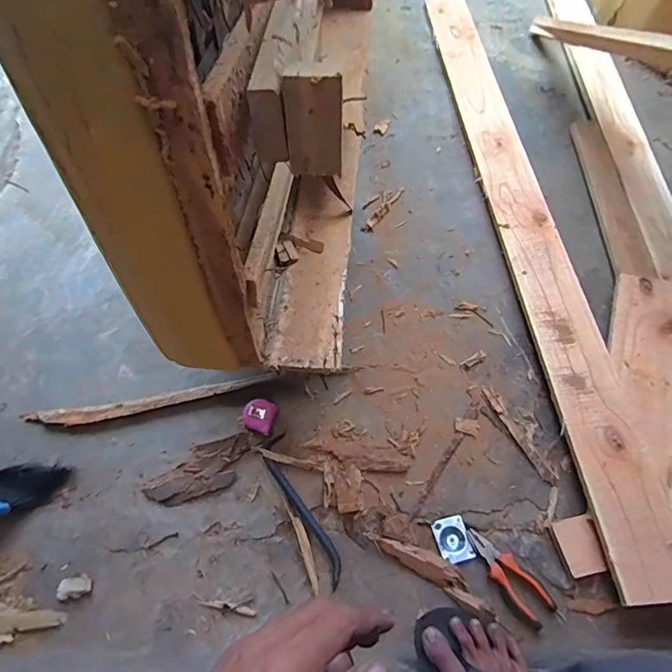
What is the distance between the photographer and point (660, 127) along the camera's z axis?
1.166 metres

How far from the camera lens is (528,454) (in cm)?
82.5

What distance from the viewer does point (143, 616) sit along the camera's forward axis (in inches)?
27.66

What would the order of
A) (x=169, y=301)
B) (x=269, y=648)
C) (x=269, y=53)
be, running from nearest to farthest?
(x=269, y=648)
(x=269, y=53)
(x=169, y=301)

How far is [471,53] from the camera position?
4.140ft

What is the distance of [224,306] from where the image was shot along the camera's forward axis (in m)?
0.605

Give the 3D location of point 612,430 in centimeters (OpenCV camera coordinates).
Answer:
(47.6, 16.3, 79.0)

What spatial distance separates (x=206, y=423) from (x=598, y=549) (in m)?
0.687

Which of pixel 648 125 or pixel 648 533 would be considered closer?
pixel 648 533

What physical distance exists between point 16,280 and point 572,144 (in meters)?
1.342

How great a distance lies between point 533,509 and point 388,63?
1.178 metres

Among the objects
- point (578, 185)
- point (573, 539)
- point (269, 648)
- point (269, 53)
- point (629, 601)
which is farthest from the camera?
point (578, 185)

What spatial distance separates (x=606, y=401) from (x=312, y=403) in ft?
1.719

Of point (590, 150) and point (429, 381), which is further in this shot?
point (590, 150)

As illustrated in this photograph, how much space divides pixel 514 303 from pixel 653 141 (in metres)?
0.624

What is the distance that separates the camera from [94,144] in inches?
16.93

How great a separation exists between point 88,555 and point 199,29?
83.9cm

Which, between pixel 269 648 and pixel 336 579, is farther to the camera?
pixel 336 579

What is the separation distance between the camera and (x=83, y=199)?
0.481 meters

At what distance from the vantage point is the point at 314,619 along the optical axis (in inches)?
10.48

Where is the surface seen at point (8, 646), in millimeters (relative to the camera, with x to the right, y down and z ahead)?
(-476, 451, 667)

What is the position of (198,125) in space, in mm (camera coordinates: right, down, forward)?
(-124, -189, 413)

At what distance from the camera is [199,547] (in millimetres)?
751
